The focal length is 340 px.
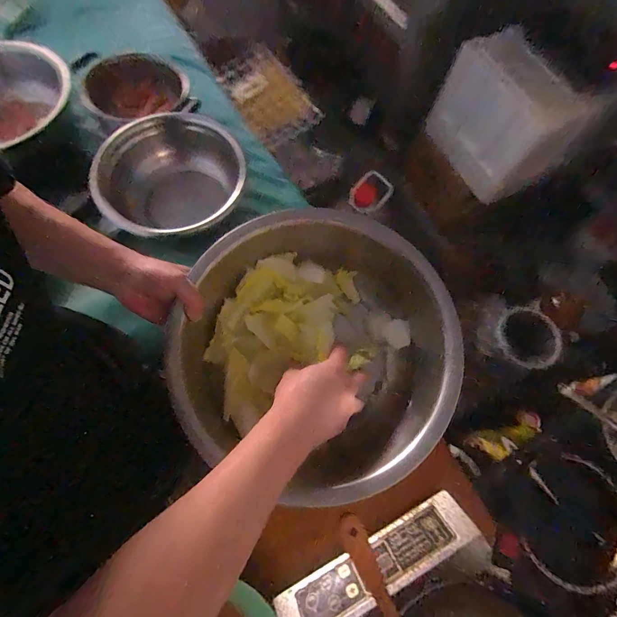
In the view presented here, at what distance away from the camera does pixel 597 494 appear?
2.156ft

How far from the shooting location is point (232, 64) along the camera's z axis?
4.817 feet

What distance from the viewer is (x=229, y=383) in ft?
1.43

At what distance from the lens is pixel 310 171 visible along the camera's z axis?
126.5cm

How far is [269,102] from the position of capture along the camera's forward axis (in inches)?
53.31

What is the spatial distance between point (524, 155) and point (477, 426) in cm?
89.6

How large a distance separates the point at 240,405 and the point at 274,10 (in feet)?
5.12

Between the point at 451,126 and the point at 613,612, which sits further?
the point at 451,126

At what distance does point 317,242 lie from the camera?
0.50 meters

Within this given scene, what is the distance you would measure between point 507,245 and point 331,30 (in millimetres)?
968

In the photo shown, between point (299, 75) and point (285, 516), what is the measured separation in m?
1.53

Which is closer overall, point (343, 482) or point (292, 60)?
point (343, 482)

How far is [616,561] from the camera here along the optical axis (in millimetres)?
593

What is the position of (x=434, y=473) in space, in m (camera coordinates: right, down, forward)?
(0.273, 0.359, 0.733)

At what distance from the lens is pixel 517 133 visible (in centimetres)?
108.8

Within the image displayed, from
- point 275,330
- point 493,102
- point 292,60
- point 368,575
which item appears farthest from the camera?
point 292,60

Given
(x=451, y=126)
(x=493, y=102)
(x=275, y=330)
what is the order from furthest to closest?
(x=451, y=126) → (x=493, y=102) → (x=275, y=330)

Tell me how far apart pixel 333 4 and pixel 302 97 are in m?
0.29

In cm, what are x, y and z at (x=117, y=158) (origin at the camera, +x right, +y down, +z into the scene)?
(-40.2, -31.5, 70.8)

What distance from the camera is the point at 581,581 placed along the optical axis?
1.990 feet

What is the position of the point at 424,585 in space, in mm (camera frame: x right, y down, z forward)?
(180, 428, 522)

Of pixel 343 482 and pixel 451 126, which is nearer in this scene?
pixel 343 482

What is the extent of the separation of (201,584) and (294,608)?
0.39 metres
